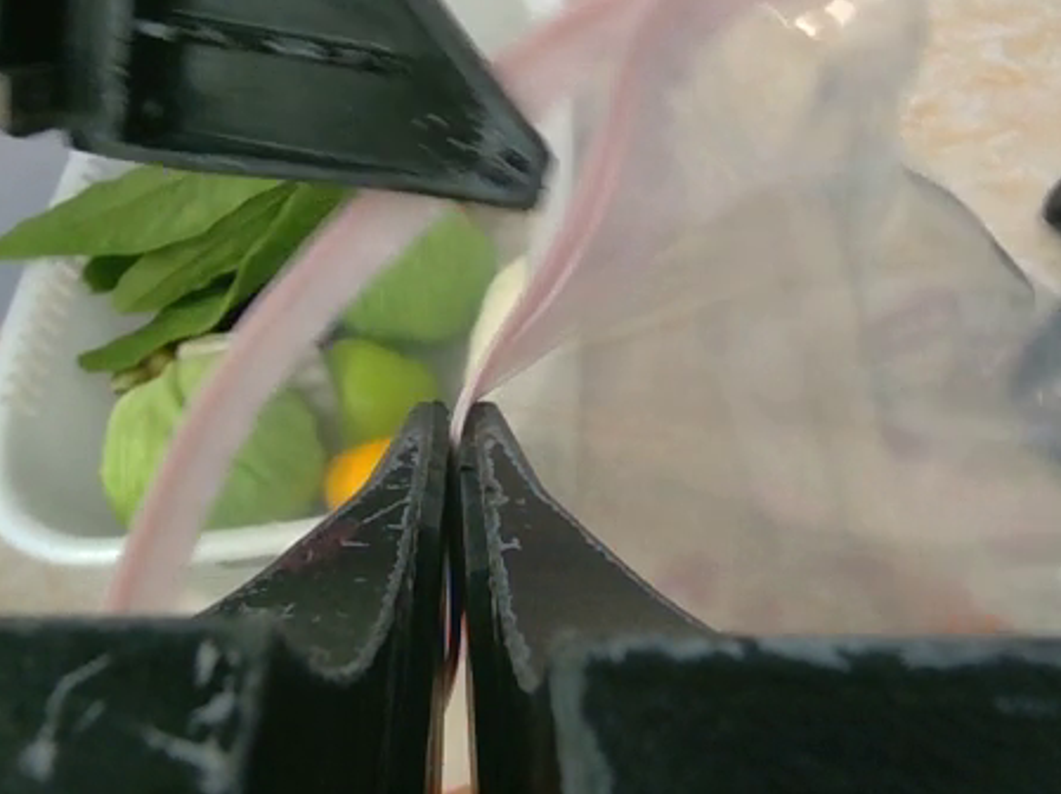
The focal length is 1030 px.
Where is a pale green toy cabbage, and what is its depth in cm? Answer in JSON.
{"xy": [419, 303], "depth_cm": 53.3}
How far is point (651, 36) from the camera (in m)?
0.165
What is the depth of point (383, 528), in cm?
9.6
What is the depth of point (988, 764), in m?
0.031
